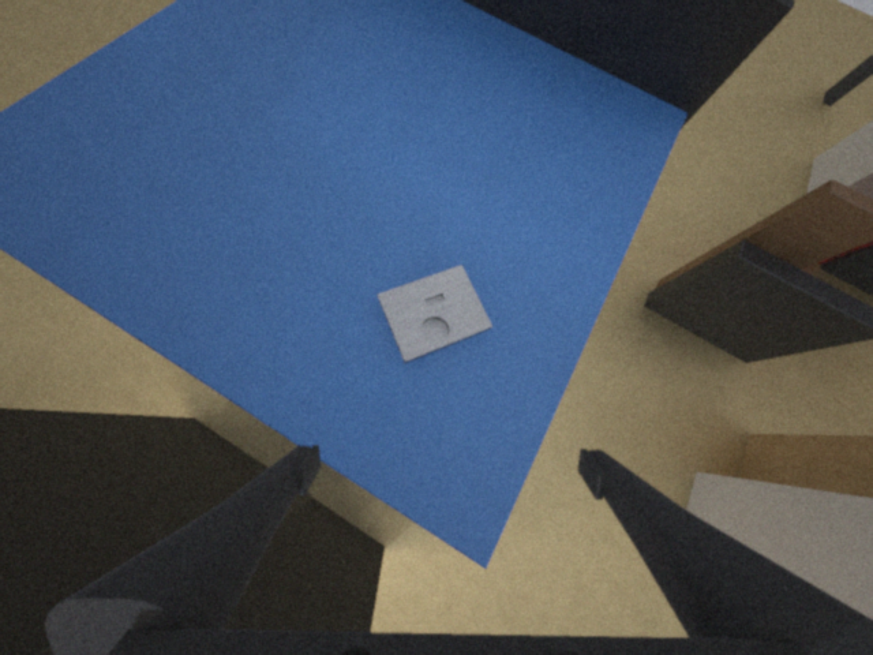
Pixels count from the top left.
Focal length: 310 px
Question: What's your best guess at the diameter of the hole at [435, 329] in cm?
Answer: 3

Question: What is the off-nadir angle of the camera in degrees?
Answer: 19

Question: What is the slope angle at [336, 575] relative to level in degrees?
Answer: 90

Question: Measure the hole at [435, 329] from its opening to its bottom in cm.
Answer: 1

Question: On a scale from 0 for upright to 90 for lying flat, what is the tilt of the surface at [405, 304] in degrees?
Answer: 90

